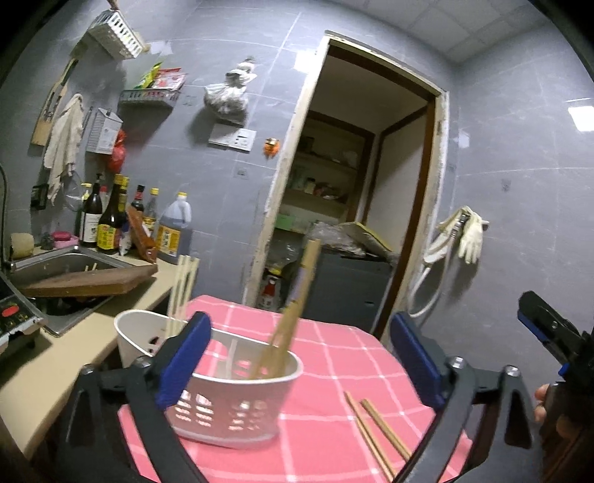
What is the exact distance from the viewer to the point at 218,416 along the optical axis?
6.55 inches

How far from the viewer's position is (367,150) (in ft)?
6.822

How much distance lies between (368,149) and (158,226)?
2.055 meters

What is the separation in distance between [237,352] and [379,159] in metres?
2.179

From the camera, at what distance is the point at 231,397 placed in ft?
0.532

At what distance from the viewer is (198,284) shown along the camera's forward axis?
0.851m

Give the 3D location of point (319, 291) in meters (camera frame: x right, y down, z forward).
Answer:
(0.126, 0.233, 1.312)

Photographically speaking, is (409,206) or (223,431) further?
(409,206)

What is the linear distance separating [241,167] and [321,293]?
83.7 cm

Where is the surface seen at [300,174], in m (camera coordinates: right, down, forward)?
(0.019, -0.740, 2.129)

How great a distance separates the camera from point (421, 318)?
1.004 metres

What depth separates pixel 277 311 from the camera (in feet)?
6.265

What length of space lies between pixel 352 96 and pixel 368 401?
88.06 inches

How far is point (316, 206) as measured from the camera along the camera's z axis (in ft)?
7.283

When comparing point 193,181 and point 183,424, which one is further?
point 193,181

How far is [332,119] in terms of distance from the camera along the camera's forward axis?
2033mm

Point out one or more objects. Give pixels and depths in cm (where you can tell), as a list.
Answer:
- pink checked tablecloth (334, 356): 43.9 cm
- white perforated utensil holder (230, 394): 16.1 cm
- sink (55, 263)
- counter (55, 356)
- dark cabinet (349, 290): 135.9 cm
- wooden board (88, 282)

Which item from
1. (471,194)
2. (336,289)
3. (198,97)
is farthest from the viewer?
(336,289)
